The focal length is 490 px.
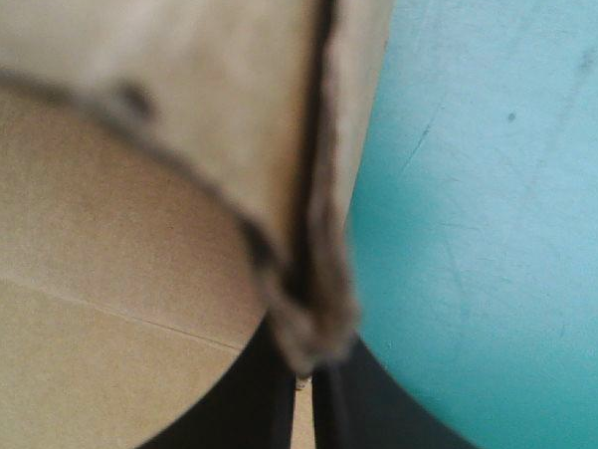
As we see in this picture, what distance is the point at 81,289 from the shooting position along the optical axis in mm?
243

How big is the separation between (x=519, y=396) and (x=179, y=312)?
16.8cm

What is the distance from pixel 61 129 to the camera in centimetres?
22.8

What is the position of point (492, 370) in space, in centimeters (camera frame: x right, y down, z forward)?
(9.3, 7.0, 24.1)

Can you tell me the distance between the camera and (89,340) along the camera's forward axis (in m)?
0.25

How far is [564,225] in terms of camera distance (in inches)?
8.82

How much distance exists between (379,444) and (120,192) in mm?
194

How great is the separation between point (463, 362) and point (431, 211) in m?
0.08

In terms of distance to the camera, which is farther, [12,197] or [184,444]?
[12,197]

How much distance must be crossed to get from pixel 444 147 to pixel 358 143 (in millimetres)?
39

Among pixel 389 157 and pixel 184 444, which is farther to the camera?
pixel 389 157

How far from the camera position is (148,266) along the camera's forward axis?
0.23m

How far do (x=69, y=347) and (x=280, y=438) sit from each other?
0.22 meters

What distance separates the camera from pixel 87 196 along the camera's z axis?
0.23m

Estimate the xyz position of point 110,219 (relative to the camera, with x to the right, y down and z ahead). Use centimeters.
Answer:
(-8.9, -0.2, 23.4)

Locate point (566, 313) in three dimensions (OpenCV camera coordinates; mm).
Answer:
(124, 41, 231)

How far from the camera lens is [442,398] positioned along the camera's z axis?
247 millimetres

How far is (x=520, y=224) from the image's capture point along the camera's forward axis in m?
0.23

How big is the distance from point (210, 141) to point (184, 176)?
2.1 cm

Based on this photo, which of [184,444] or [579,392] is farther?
[579,392]

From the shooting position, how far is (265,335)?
99 mm
